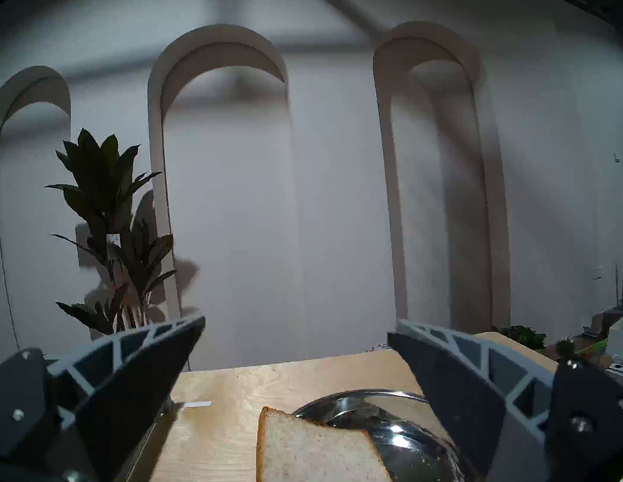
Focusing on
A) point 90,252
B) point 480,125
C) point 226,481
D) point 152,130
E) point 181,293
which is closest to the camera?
point 226,481

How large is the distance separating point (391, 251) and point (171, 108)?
1.584m

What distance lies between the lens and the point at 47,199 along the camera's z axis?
5.131 ft

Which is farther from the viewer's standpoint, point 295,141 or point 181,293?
point 181,293

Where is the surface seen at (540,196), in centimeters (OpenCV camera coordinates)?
(150.6, -29.0, 174.3)

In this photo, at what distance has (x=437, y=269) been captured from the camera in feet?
6.189

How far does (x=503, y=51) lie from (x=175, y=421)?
2.511m

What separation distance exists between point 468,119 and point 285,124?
124.9 centimetres

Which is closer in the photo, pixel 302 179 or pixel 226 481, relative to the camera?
pixel 226 481

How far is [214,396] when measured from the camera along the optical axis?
0.397m

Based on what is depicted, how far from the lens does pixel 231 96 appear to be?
1695 mm

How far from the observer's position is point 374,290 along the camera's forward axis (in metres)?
1.654

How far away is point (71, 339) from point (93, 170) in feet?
3.931

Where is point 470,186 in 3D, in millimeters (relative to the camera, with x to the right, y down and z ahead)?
(1076, -367, 1893)

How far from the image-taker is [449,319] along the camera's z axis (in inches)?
75.17

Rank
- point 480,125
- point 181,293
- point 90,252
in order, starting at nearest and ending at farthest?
point 90,252 < point 181,293 < point 480,125

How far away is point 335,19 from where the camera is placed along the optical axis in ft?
5.141

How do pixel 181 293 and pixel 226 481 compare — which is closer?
pixel 226 481

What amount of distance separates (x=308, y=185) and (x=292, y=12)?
1.041 metres

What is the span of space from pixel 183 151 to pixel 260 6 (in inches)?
38.55

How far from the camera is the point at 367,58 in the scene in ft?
5.235

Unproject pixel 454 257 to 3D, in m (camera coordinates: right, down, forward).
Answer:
(0.956, 0.110, 1.897)

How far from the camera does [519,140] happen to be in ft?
5.630
